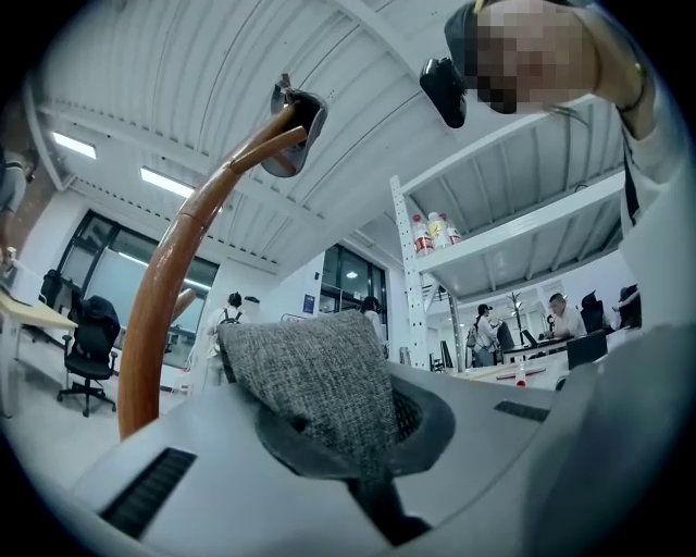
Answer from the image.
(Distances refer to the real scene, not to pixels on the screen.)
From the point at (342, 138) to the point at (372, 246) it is 4.36m.
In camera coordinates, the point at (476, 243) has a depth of 0.42m.
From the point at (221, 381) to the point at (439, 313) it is 6.92m.
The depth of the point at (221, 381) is 1.48m.
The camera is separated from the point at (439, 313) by 6.04m.
